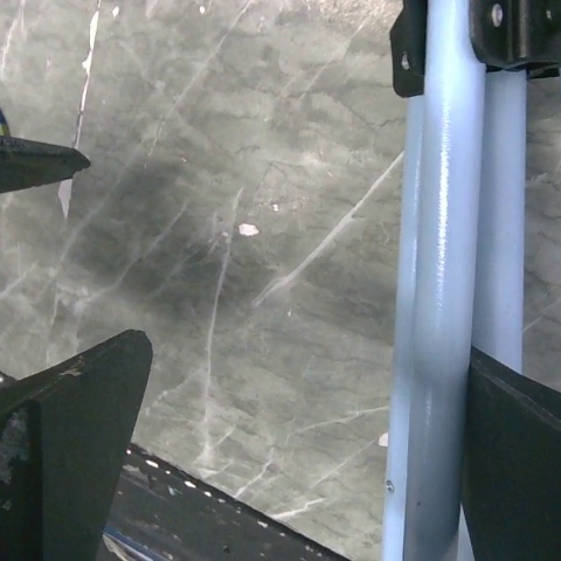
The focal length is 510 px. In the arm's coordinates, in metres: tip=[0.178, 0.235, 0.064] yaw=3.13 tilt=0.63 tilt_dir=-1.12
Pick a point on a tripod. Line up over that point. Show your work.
Tripod: at (471, 46)
Going straight down, the gripper lands at: (337, 284)
Gap right in the picture ≈ 0.044 m
Gap up in the picture ≈ 0.079 m
Picture right, in the arm's axes = (cos(yaw), sin(yaw)) = (cos(3.13), sin(3.13)) = (-1.000, 0.012)
Picture up, in the arm's axes = (-sin(yaw), cos(yaw)) = (-0.012, -1.000)
Move = gap right · picture right + gap up · picture up = 0.044 · (-1.000, 0.012) + 0.079 · (-0.012, -1.000) = (-0.045, -0.078) m
Goal = tip + move = (0.178, 0.235) + (-0.045, -0.078) = (0.133, 0.157) m
Distance to move = √((-0.045)² + (-0.078)²) = 0.090 m
Lined up to begin with (within 0.02 m)? 0.090 ≥ 0.02, so no
